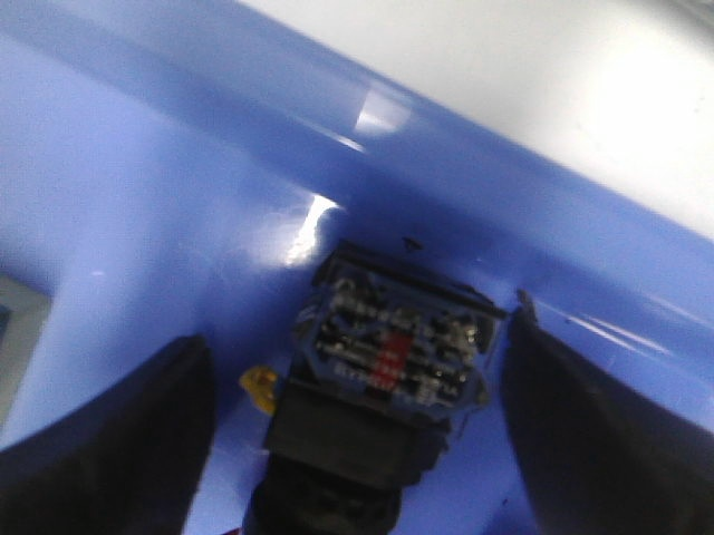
**How far is the surface at column 153, row 501 away from the surface at column 617, row 200?
1) 10.0 centimeters
2) 4.8 centimeters**
1) 10.0 centimeters

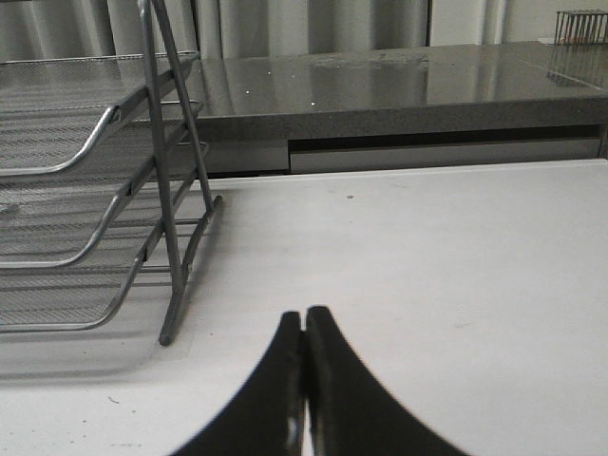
**How far is the surface at column 202, row 28 away from the surface at column 301, row 23?
1) 40.9 centimeters
2) 64.3 centimeters
3) 101.1 centimeters
4) 26.0 centimeters**
4) 26.0 centimeters

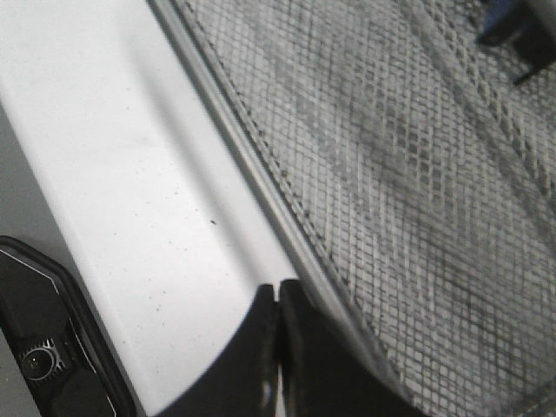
**How far is the surface at column 226, row 164 away from the surface at column 467, row 148?
1) 23.8 centimeters
2) 12.3 centimeters**
2) 12.3 centimeters

